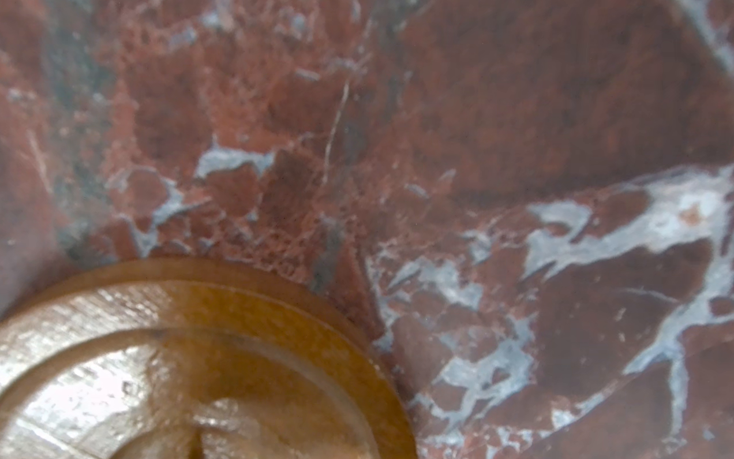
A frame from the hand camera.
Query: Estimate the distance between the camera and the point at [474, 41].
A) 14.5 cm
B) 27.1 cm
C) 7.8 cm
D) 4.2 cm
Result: C
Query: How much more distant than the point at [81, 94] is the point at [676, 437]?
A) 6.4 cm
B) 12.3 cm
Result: A
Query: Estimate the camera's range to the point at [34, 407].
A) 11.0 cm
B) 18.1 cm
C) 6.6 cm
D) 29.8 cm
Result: C
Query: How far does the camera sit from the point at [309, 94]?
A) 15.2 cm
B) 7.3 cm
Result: B
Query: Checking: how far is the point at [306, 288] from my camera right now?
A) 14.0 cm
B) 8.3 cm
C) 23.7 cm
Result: B
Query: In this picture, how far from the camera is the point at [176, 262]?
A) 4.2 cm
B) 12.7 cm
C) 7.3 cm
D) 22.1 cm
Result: C
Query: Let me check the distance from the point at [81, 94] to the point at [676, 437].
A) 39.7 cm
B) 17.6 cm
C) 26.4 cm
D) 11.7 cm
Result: B
